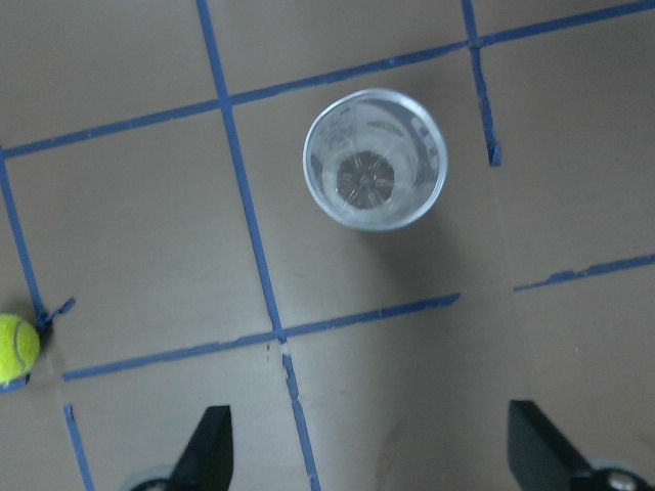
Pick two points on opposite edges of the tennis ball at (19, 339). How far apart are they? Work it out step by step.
True size ~ 5.7 cm
Endpoints: (19, 317), (19, 376)
Size in pixels = 376 - 317 = 59 px
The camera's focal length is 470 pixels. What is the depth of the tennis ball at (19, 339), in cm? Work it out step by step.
Depth = focal length * true size / size in pixels = 470 * 5.7 / 59 = 45.4 cm
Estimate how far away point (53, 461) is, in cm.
50.4
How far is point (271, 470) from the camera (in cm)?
49.4
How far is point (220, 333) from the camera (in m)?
0.48
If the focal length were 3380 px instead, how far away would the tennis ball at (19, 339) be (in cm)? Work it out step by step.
Depth = focal length * true size / size in pixels = 3380 * 5.7 / 59 = 326.5 cm
